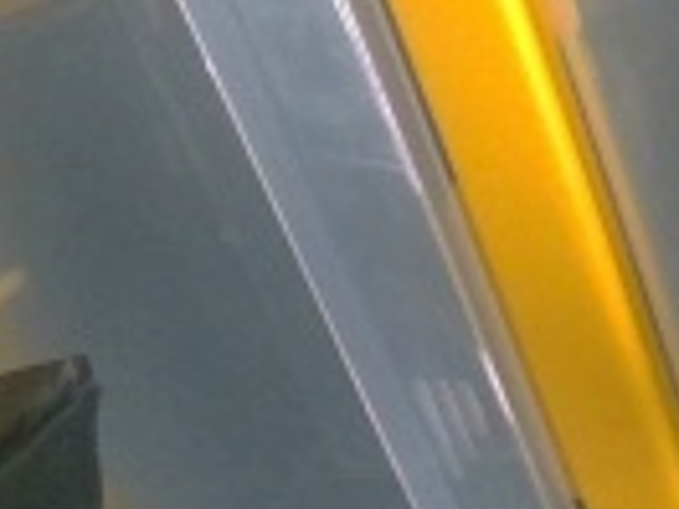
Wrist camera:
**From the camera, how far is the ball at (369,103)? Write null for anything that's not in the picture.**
null

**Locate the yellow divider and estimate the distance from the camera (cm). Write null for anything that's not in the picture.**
(486,136), 10.6 centimetres

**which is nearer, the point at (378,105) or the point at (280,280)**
The point at (378,105).

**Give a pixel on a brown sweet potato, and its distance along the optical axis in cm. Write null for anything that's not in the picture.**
null

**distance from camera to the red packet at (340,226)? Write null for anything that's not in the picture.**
null

